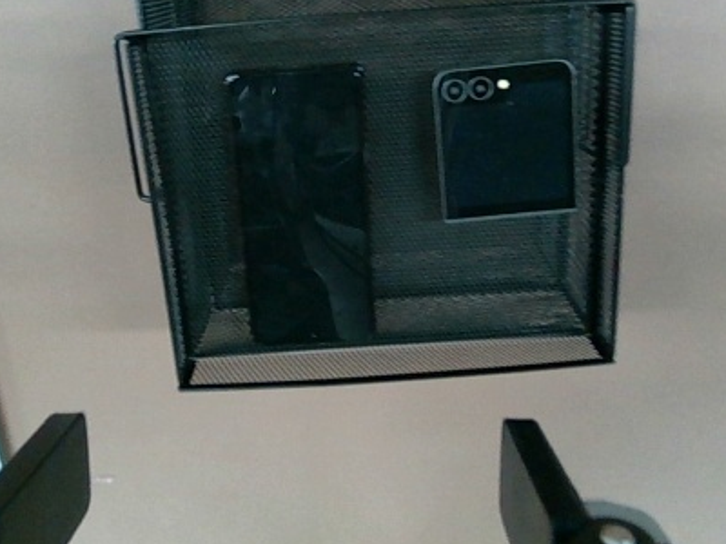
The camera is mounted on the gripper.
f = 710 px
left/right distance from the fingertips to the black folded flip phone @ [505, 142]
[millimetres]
95 right
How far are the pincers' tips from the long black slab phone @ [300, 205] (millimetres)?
218
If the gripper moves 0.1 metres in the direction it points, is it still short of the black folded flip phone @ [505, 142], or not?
yes
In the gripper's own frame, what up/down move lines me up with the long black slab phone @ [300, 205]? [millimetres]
21 up
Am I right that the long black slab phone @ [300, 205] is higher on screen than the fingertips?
yes
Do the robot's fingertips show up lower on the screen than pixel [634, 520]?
no
